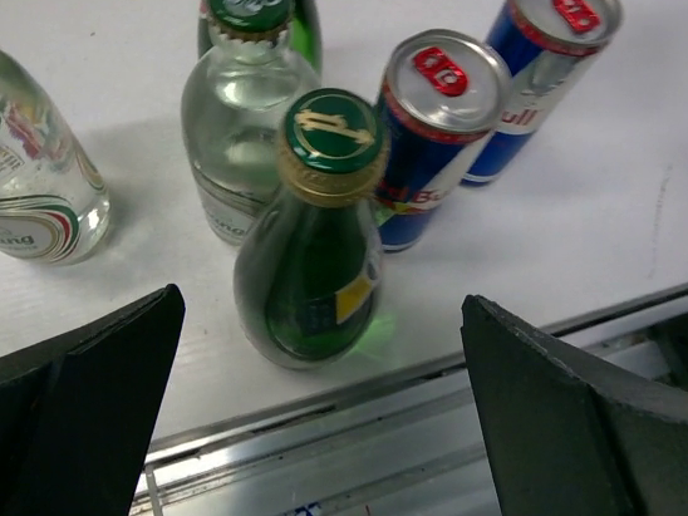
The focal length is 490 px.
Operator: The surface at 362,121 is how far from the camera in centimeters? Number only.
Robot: 11.9
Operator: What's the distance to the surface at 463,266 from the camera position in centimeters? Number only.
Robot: 31.6
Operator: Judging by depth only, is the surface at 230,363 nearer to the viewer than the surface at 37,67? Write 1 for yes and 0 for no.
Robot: 1
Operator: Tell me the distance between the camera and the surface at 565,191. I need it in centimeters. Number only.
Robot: 34.6
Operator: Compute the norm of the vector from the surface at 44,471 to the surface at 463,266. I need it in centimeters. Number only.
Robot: 26.7
